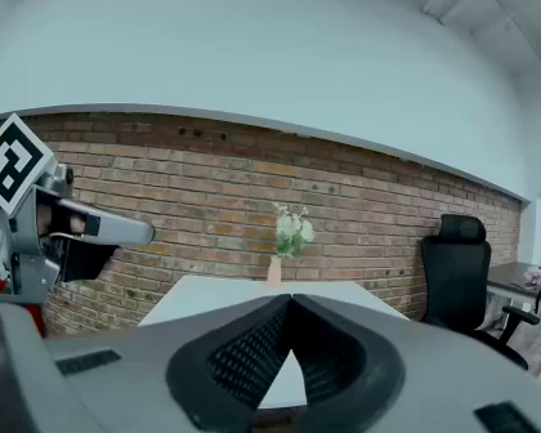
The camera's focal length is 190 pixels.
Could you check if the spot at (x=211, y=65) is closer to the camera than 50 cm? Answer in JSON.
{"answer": false}
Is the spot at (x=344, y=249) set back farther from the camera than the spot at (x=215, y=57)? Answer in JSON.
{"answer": true}
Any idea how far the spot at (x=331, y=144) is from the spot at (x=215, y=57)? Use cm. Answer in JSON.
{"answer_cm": 65.4}
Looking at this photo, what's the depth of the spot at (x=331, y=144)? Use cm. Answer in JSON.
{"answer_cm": 86.4}
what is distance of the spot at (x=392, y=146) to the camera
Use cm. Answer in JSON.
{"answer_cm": 75.0}
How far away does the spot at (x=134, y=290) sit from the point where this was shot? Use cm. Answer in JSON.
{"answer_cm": 80.6}
